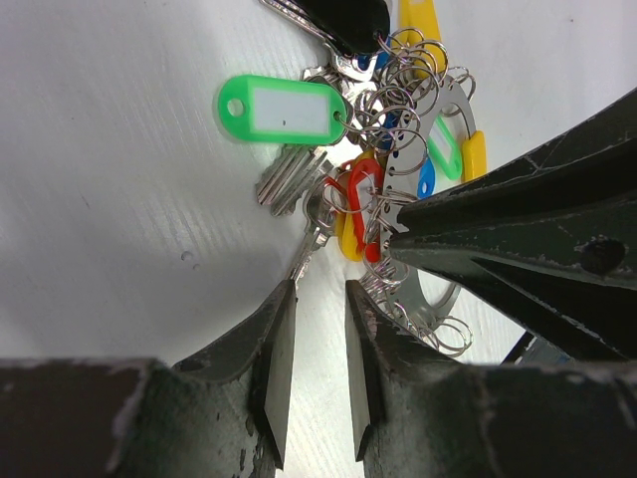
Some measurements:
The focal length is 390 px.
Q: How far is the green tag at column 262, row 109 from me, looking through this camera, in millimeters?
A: 132mm
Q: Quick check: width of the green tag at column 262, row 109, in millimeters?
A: 22mm
